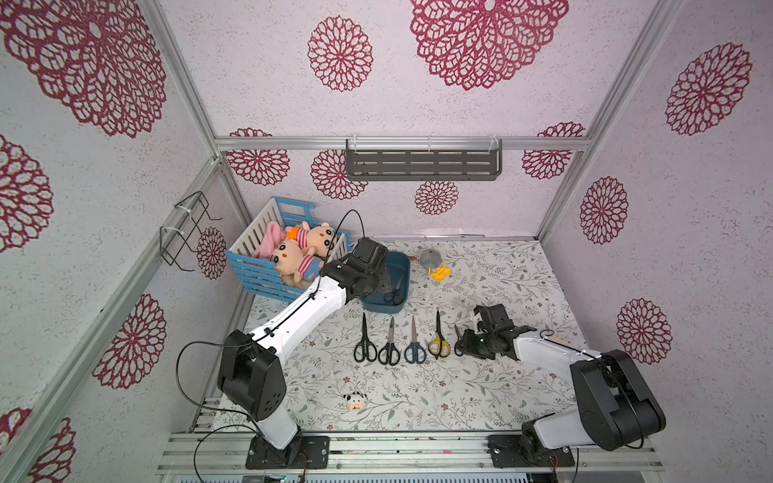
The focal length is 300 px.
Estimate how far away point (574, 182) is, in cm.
104.3
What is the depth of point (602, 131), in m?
0.904
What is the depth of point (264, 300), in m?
1.055
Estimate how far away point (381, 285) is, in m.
0.760
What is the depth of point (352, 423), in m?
0.804
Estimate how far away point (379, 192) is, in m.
1.134
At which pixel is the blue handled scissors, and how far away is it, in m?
(415, 351), 0.927 m
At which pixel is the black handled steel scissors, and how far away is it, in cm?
(389, 353), 92.5 cm
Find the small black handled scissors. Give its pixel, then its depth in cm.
(397, 299), 104.8 cm
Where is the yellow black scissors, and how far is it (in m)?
(438, 346), 0.936 m
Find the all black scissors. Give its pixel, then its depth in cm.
(365, 349), 93.0 cm
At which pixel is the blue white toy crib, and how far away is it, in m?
(280, 252), 0.972 m
